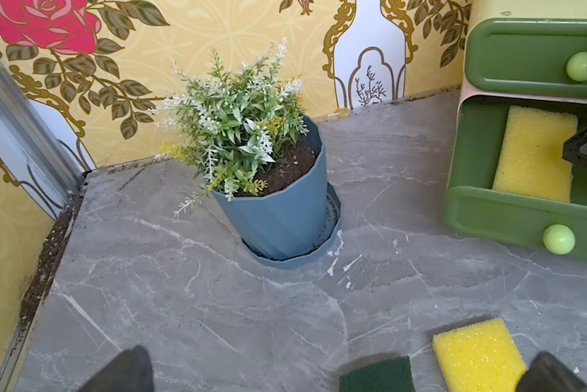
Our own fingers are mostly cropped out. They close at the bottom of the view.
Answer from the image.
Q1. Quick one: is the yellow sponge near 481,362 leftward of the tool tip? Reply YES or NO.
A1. NO

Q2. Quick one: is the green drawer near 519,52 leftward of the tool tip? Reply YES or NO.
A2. NO

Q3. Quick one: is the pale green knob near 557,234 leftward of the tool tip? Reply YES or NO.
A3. NO

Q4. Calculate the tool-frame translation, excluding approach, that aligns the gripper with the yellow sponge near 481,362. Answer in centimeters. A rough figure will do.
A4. Right 14 cm / down 22 cm

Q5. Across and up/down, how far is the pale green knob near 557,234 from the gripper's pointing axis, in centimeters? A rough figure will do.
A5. Right 18 cm / down 11 cm

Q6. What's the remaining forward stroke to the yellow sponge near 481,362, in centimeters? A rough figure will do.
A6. About 17 cm

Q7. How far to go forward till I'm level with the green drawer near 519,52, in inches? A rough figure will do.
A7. About 10 in

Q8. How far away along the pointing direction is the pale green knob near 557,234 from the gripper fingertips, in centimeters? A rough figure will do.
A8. About 19 cm

